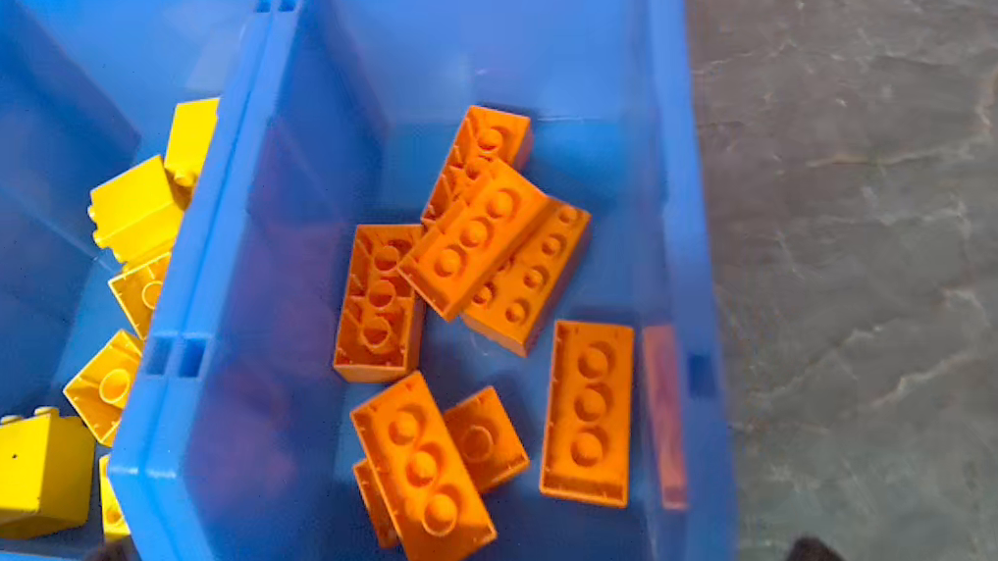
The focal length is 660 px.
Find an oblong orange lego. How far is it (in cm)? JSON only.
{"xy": [507, 308], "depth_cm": 27.6}
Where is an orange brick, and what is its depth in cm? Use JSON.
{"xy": [593, 353], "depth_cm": 27.1}
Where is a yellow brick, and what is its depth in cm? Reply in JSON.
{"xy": [30, 491], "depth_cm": 26.5}
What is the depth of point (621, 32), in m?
0.292
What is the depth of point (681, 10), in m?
0.221
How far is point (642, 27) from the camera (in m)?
0.248
